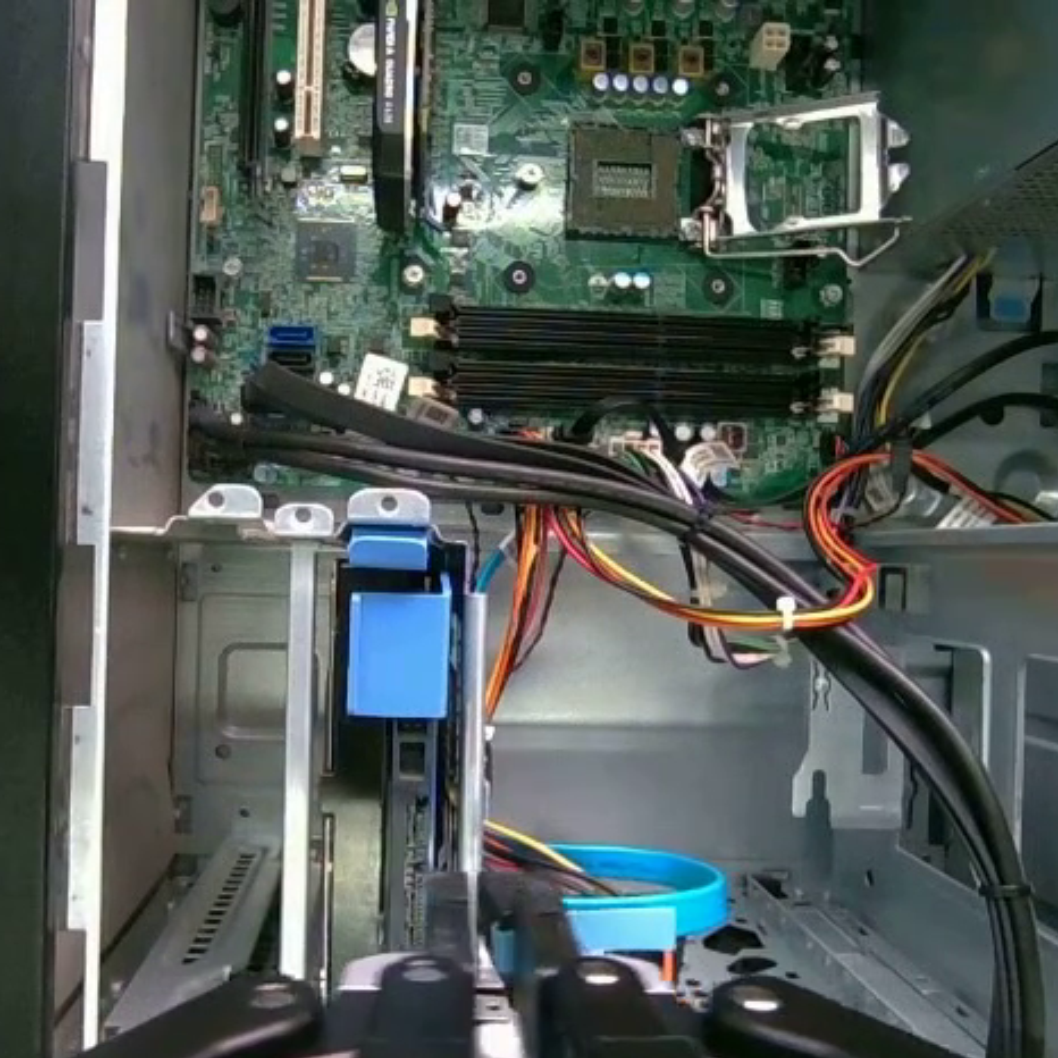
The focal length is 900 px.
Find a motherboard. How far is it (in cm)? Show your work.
Position in the image: (452, 191)
Opposite edges: (193, 220), (830, 250)
Span in pixels = √((830 - 193)² + (250 - 220)²) = 638 px
Real span ≈ 23.4 cm
Depth = focal length × real span / span in pixels = 900 × 23.4 / 638 = 33.0 cm
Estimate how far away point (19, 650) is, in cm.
17.0
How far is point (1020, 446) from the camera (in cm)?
35.3
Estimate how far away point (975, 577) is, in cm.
26.2
